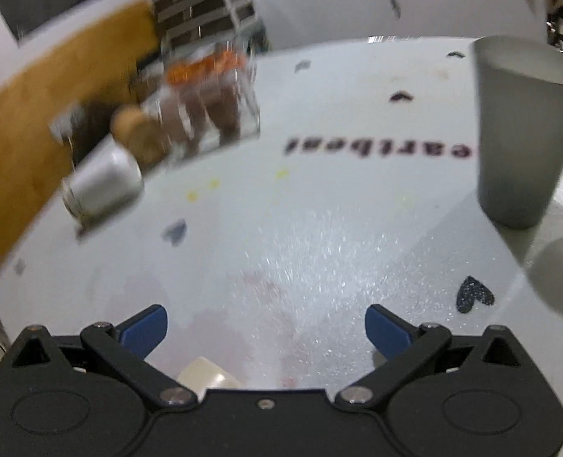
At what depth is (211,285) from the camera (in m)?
0.225

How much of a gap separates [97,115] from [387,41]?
972 mm

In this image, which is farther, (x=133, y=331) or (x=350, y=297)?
(x=350, y=297)

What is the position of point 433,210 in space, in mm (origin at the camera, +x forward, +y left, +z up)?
(202, -109, 13)

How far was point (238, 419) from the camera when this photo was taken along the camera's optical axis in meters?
0.050

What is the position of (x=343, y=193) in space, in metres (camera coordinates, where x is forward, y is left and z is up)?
(0.242, -0.050, 0.028)

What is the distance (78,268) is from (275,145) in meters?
0.270

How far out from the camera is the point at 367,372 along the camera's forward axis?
0.148 meters

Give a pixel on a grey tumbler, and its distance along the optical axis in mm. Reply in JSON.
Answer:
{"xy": [523, 134], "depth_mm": 123}

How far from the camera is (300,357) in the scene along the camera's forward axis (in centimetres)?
16.6

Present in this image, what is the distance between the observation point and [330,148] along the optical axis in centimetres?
28.8

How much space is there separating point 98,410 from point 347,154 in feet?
0.882

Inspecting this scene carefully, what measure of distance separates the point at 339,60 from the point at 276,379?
0.469 meters

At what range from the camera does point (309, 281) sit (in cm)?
19.9

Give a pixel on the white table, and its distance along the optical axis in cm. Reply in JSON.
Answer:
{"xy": [303, 233], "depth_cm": 22.9}

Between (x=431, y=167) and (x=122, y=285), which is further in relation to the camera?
(x=122, y=285)

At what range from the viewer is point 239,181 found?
0.987ft

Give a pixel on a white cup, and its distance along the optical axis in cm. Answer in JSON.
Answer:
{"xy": [105, 183], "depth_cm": 32.7}

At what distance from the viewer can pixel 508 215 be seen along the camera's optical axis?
0.166 meters

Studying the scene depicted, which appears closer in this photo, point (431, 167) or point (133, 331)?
point (133, 331)
